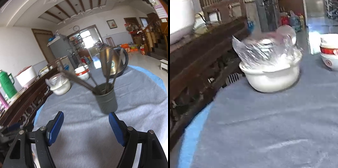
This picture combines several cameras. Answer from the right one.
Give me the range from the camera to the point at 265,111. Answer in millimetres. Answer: about 478mm
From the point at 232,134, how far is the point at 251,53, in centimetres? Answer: about 21.5cm
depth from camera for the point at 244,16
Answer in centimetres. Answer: about 98.0cm
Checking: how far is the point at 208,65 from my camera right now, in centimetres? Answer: about 66.3cm
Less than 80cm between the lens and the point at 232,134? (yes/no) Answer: yes
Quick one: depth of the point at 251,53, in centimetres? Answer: about 51.8cm
